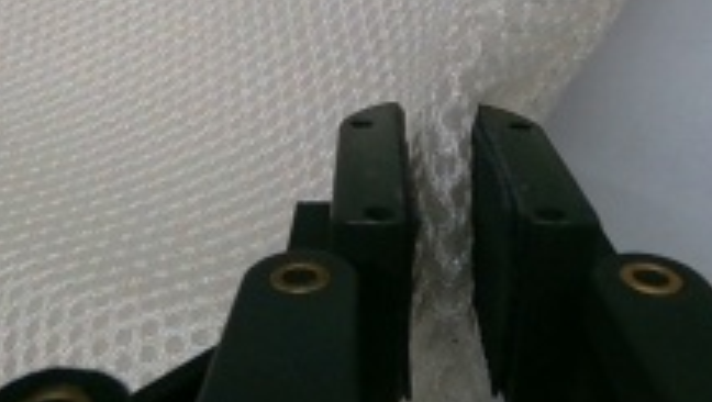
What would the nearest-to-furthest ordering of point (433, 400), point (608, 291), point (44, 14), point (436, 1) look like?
point (608, 291) → point (433, 400) → point (436, 1) → point (44, 14)

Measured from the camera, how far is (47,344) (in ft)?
0.387

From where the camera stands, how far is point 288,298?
7.0cm

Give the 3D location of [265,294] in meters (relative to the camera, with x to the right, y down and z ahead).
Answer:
(-0.009, 0.009, 0.070)

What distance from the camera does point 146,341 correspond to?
0.114m

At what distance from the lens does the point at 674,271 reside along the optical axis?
0.072 metres

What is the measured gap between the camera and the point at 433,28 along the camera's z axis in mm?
138

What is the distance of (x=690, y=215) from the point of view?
13.1 cm

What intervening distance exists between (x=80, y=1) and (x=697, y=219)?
150mm

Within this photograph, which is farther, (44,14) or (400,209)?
(44,14)

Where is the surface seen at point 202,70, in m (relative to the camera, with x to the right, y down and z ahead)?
(-0.034, -0.029, 0.159)

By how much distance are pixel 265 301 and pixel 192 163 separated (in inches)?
3.10

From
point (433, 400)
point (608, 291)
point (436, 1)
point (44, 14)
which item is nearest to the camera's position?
point (608, 291)

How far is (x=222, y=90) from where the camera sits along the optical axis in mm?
154

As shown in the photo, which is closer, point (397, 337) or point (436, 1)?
point (397, 337)

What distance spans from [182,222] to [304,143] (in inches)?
1.05

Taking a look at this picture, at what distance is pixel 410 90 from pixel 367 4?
3.0cm

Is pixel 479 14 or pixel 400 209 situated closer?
pixel 400 209

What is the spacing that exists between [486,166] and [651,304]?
1.18 inches

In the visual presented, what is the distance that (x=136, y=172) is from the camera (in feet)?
0.474

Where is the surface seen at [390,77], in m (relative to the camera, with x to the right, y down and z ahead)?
(0.007, -0.024, 0.137)

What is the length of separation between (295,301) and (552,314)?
0.090ft

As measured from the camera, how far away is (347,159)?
0.093m
